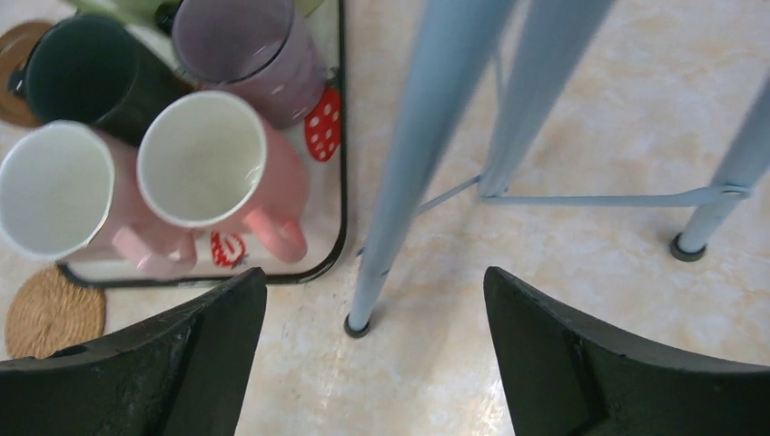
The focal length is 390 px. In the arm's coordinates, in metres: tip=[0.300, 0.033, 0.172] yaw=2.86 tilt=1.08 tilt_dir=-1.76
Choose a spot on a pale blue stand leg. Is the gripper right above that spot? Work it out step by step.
Pale blue stand leg: pixel (463, 23)
Spot straight below the gripper: (375, 274)
Gap right in the image ~ 0.030 m
Gap up in the image ~ 0.030 m
Image right, in the arm's axes = (cos(yaw), sin(yaw)) = (cos(2.86), sin(2.86)) = (-0.961, 0.278)
Image up, in the arm's axes = (-sin(yaw), cos(yaw)) = (-0.278, -0.961)
Move = gap right * image right + gap up * image up = 0.030 * (-0.961, 0.278) + 0.030 * (-0.278, -0.961) = (-0.037, -0.020) m
Goal = tip + move = (0.300, 0.033) + (-0.037, -0.020) = (0.263, 0.013) m
Distance to move = sqrt((-0.037)**2 + (-0.020)**2) = 0.042 m
Lined up (within 0.02 m)? 0.042 >= 0.02, so no
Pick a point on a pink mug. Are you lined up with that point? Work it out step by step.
Pink mug: pixel (75, 215)
Spot straight below the gripper: (375, 274)
Gap right in the image ~ -0.191 m
Gap up in the image ~ 0.038 m
Image right, in the arm's axes = (cos(yaw), sin(yaw)) = (cos(2.86), sin(2.86)) = (-0.961, 0.278)
Image up, in the arm's axes = (-sin(yaw), cos(yaw)) = (-0.278, -0.961)
Move = gap right * image right + gap up * image up = -0.191 * (-0.961, 0.278) + 0.038 * (-0.278, -0.961) = (0.173, -0.090) m
Goal = tip + move = (0.300, 0.033) + (0.173, -0.090) = (0.473, -0.057) m
Distance to move = sqrt(0.173**2 + (-0.090)**2) = 0.195 m
Lined up (within 0.02 m)? 0.195 >= 0.02, so no
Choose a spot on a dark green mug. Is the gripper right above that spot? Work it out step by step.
Dark green mug: pixel (94, 81)
Spot straight below the gripper: (375, 274)
Gap right in the image ~ -0.232 m
Gap up in the image ~ 0.151 m
Image right, in the arm's axes = (cos(yaw), sin(yaw)) = (cos(2.86), sin(2.86)) = (-0.961, 0.278)
Image up, in the arm's axes = (-sin(yaw), cos(yaw)) = (-0.278, -0.961)
Move = gap right * image right + gap up * image up = -0.232 * (-0.961, 0.278) + 0.151 * (-0.278, -0.961) = (0.181, -0.210) m
Goal = tip + move = (0.300, 0.033) + (0.181, -0.210) = (0.481, -0.177) m
Distance to move = sqrt(0.181**2 + (-0.210)**2) = 0.277 m
Lined up (within 0.02 m)? 0.277 >= 0.02, so no
